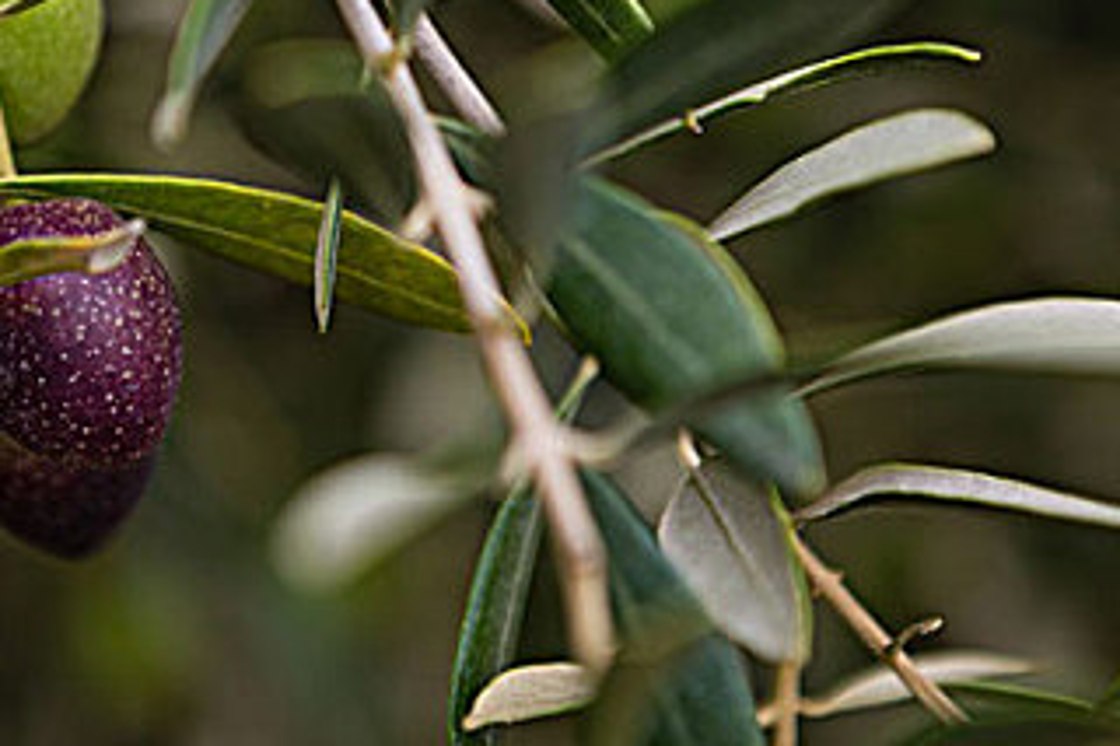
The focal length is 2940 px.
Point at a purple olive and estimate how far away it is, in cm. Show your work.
Position in the image: (71, 344)
Endpoints: (15, 208), (124, 464)
Size in pixels = √((124 - 15)² + (464 - 208)²) = 278 px
Real size ≈ 2.2 cm
Depth = focal length × real size / size in pixels = 2940 × 2.2 / 278 = 23.3 cm
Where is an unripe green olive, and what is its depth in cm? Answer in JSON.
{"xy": [19, 40], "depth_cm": 25.4}
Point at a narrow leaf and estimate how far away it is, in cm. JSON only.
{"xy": [274, 239], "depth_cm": 23.5}
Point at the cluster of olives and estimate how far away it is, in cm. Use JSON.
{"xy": [47, 330], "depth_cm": 23.0}
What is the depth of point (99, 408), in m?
0.23
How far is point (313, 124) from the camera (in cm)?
23.8
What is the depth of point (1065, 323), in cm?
23.3
